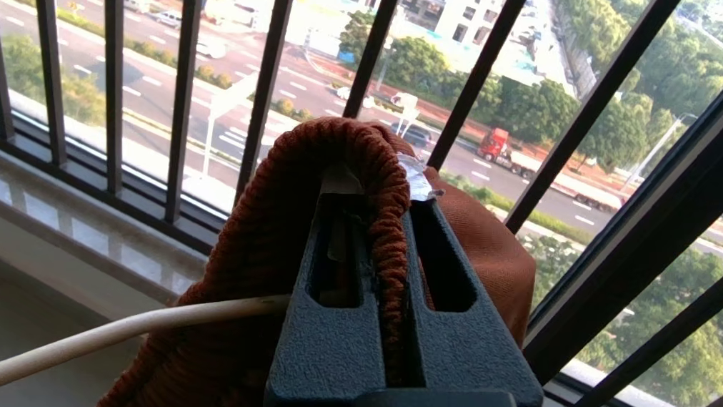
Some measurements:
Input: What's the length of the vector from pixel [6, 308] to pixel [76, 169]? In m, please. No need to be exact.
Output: 0.33
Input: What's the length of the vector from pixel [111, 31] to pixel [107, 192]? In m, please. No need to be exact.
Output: 0.30
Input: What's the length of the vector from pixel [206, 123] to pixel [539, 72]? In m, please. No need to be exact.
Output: 0.50
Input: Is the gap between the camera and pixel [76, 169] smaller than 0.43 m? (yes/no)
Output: no
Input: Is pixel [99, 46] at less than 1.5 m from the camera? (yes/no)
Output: yes
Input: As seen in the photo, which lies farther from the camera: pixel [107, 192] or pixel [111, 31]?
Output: pixel [107, 192]
